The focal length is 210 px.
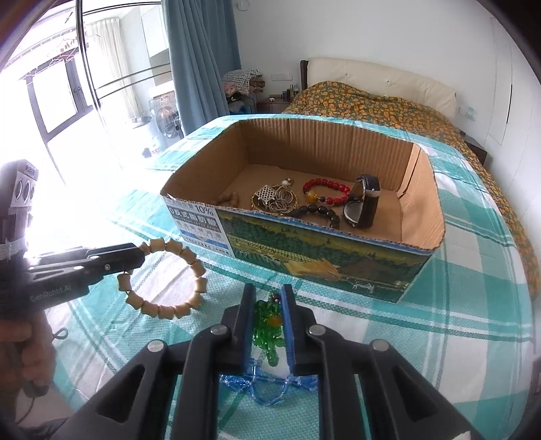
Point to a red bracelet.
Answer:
(326, 191)

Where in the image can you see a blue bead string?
[267, 386]

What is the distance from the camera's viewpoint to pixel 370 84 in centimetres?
146.5

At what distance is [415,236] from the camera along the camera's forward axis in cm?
18.1

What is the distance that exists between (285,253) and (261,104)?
2.44 m

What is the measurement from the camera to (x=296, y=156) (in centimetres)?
31.9

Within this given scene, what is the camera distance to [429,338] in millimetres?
141

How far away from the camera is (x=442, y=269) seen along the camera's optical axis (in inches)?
7.35

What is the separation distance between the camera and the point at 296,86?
1954 mm

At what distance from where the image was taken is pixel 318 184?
0.31 m

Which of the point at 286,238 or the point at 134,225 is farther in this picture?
the point at 134,225

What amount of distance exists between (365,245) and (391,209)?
0.566ft

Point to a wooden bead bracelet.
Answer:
(169,278)

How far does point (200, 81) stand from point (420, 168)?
71.44 inches

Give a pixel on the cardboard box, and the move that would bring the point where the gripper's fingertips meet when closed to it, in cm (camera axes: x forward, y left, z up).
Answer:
[338,254], offset (2.3, -5.4, 2.1)

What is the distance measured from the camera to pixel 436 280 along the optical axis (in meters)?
0.18

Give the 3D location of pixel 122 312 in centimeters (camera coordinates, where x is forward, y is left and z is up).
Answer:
(19.9, 17.9, -9.7)

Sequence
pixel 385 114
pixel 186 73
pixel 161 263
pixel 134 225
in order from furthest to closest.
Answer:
pixel 385 114, pixel 186 73, pixel 134 225, pixel 161 263

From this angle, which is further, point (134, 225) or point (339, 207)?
point (134, 225)

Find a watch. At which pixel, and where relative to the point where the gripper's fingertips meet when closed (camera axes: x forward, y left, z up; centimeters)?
[363,203], offset (7.9, -10.5, 7.0)

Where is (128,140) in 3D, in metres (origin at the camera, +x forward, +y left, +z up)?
(2.249, 1.954, 1.327)
